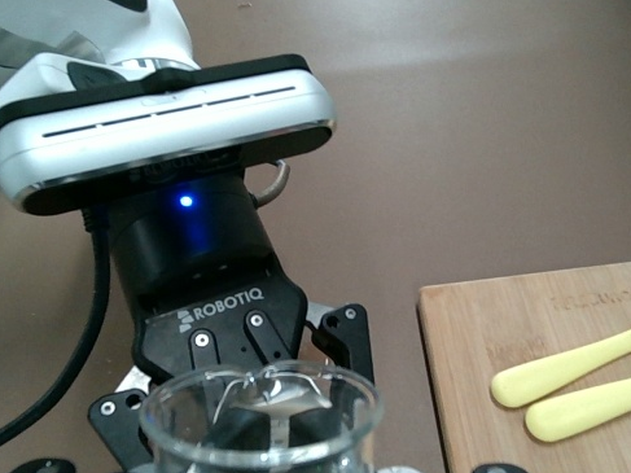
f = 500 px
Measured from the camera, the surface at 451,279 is 37.1 centimeters away.
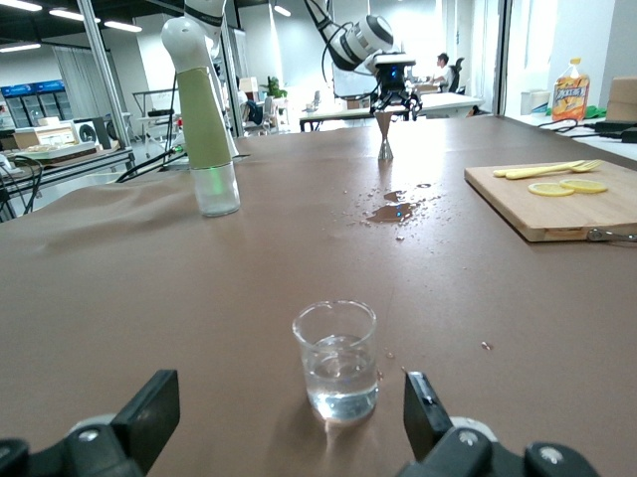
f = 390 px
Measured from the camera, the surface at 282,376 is 27.4 centimeters away.
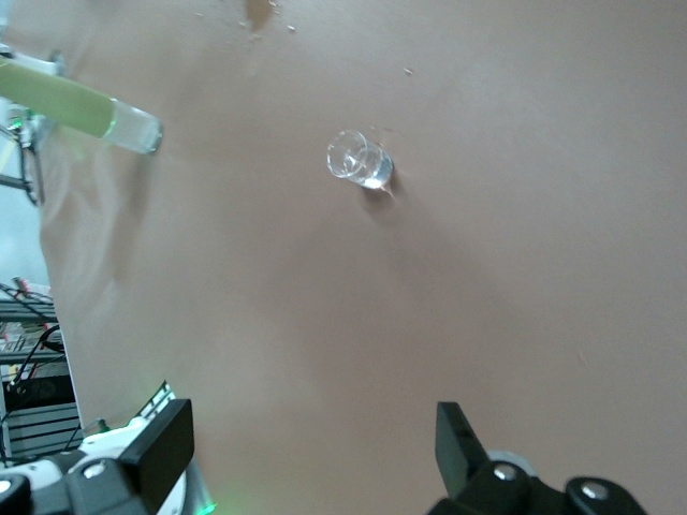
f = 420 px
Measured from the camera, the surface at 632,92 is 33.4 centimeters away.
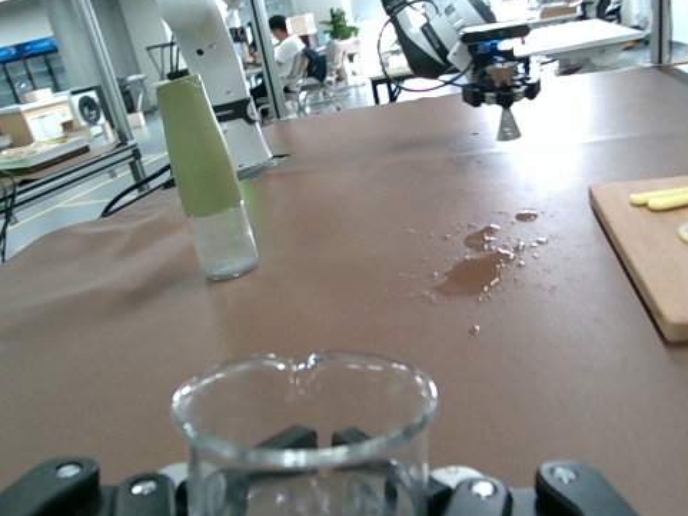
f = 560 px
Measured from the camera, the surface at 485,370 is 41.6 centimeters away.
